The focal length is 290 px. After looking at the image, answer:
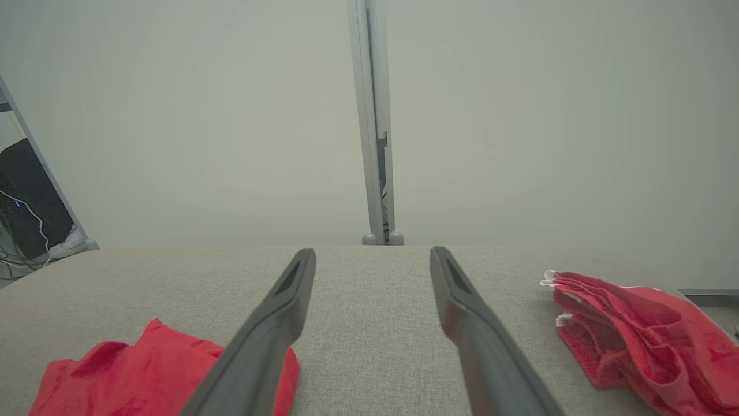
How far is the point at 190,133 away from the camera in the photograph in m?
0.740

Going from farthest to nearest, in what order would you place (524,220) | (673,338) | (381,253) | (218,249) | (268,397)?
(524,220) > (218,249) > (381,253) > (673,338) > (268,397)

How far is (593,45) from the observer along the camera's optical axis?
53.5 centimetres

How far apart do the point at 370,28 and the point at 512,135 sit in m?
0.385

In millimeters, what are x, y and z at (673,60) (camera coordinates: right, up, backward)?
(600, 336, -520)

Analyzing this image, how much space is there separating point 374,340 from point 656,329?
21.9 cm

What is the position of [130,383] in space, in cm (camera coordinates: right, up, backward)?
(-18.6, -11.9, -21.3)

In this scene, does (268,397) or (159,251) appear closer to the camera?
(268,397)

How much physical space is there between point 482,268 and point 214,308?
1.157 ft

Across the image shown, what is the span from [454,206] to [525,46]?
0.365m

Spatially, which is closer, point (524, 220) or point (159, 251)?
point (159, 251)

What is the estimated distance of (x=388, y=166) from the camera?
2.334 ft

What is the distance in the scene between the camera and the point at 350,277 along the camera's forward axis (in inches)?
15.31

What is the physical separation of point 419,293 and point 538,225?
532 millimetres

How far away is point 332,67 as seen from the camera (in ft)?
2.054

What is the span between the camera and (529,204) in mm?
696

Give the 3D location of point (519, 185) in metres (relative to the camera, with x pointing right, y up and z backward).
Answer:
(0.362, 0.109, -0.679)

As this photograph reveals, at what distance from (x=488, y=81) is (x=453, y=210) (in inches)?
11.77

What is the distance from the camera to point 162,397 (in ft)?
0.682

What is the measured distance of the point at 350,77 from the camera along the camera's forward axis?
2.066ft

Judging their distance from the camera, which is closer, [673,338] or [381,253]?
[673,338]

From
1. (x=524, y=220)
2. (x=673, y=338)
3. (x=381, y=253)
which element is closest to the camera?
(x=673, y=338)

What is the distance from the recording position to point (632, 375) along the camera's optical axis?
0.205 meters
